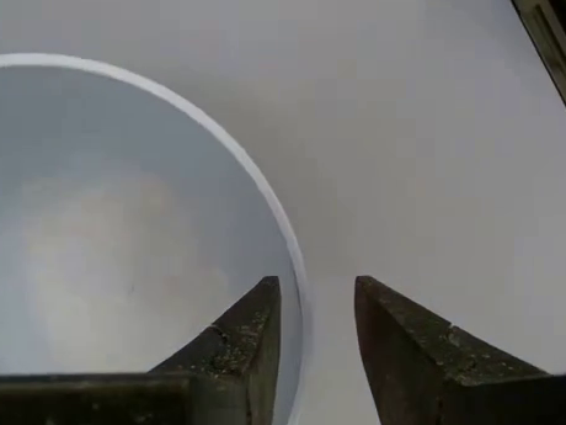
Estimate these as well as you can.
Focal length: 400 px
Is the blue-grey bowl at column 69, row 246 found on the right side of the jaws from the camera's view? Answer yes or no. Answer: No.
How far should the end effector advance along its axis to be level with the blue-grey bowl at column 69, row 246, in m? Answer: 0.063
